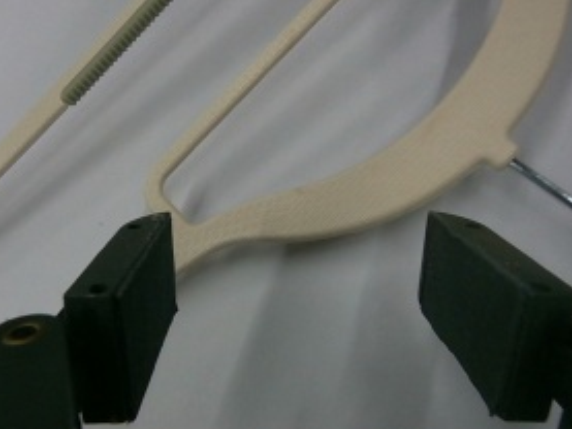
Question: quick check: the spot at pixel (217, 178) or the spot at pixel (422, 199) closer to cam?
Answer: spot at pixel (422, 199)

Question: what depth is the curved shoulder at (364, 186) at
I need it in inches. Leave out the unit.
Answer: 4.7

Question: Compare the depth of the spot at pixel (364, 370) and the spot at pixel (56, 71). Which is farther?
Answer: spot at pixel (56, 71)

